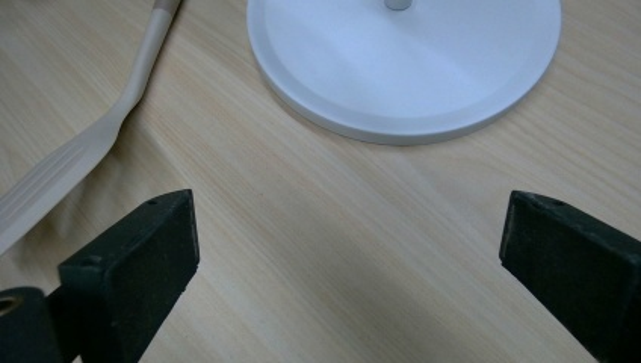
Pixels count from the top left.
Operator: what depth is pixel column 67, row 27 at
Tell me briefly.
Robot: Seen from the camera, pixel column 67, row 27 lies at a depth of 9.8 in.
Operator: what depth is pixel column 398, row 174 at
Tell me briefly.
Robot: Seen from the camera, pixel column 398, row 174 lies at a depth of 7.6 in.
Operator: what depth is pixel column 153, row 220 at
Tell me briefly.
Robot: Seen from the camera, pixel column 153, row 220 lies at a depth of 2.9 in.
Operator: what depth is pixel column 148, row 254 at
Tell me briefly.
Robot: Seen from the camera, pixel column 148, row 254 lies at a depth of 2.7 in.
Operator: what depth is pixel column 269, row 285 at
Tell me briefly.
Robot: Seen from the camera, pixel column 269, row 285 lies at a depth of 7.0 in.
